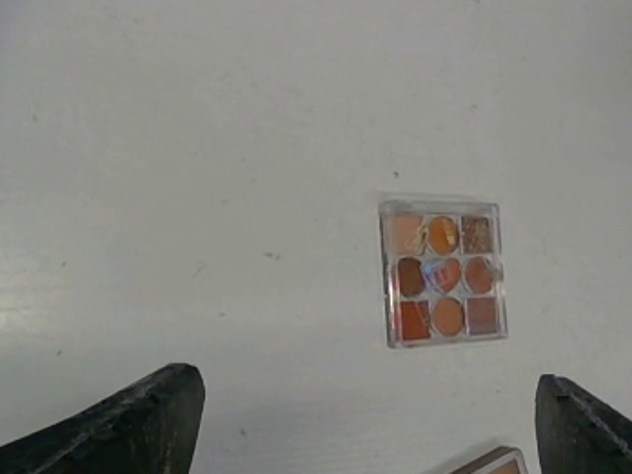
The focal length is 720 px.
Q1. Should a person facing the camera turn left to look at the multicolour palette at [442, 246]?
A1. yes

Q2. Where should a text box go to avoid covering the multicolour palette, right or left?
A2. left

